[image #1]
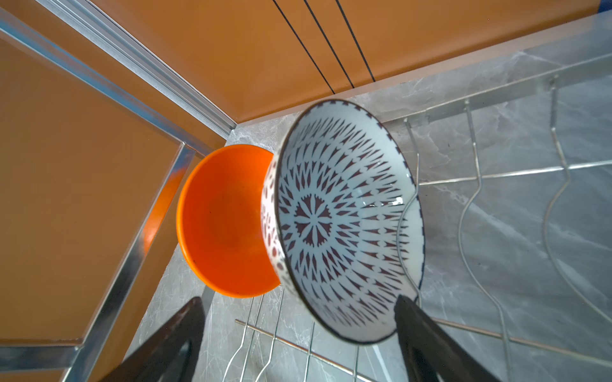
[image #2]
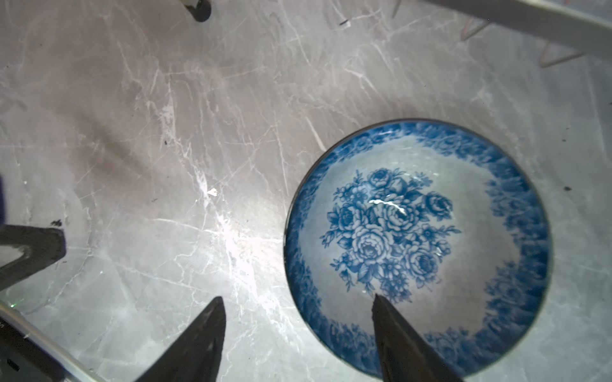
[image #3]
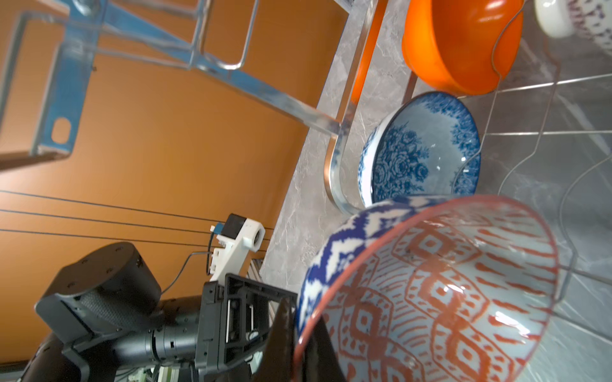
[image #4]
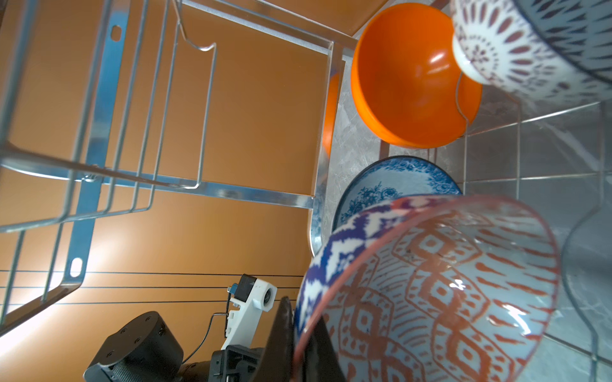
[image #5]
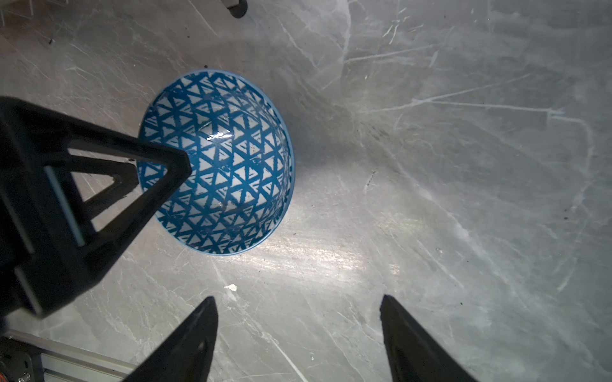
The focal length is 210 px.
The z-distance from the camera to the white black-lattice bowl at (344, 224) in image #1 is 154 mm.
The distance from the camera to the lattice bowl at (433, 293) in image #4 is 123 mm.
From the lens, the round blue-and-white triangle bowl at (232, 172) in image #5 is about 190 mm away.
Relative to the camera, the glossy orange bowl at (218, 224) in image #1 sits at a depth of 171 mm.
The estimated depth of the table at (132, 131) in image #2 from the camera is 178 mm.
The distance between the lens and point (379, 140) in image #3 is 152 mm.
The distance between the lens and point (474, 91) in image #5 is 158 mm.
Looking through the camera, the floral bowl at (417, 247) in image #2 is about 140 mm away.
